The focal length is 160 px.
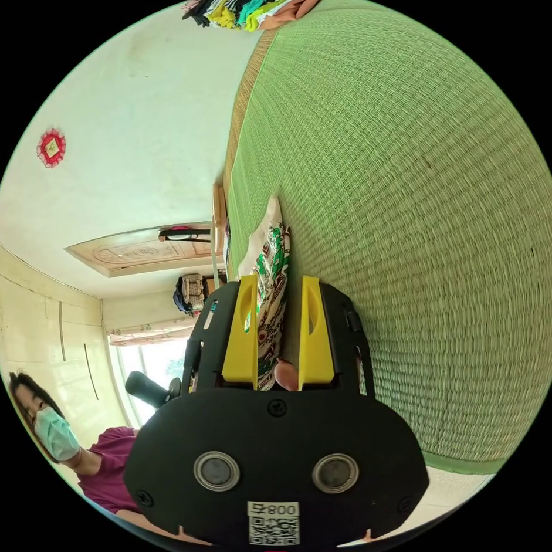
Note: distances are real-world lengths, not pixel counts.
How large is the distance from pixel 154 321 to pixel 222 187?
10.555ft

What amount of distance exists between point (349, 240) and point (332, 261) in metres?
0.031

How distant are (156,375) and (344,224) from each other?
4.406 metres

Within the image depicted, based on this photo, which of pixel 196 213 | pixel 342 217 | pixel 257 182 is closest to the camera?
pixel 342 217

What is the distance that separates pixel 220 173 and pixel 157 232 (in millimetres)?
950

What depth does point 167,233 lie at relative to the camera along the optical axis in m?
1.373

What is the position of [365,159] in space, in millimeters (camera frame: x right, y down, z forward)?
(76, -99, 107)

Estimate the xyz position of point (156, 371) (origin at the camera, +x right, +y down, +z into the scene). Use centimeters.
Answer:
(-269.7, 212.8, 272.5)

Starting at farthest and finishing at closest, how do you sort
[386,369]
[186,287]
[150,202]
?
1. [186,287]
2. [150,202]
3. [386,369]

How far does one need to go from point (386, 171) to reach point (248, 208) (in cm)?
44.8

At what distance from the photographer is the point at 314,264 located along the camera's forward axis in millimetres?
193

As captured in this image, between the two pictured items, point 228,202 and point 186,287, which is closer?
point 228,202

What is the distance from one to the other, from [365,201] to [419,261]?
6.6 cm

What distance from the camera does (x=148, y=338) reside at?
2.643 metres

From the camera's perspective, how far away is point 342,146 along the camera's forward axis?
0.125 meters

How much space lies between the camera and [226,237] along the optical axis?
94.3 cm

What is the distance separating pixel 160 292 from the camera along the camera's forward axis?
9.817 ft

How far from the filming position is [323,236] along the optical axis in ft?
0.572

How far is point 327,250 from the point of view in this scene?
0.171 m

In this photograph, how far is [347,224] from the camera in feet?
0.462

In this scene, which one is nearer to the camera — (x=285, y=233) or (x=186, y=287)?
(x=285, y=233)

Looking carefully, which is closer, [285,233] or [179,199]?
[285,233]

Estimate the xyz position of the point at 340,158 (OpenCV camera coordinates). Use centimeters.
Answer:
(6.4, -11.8, 13.2)
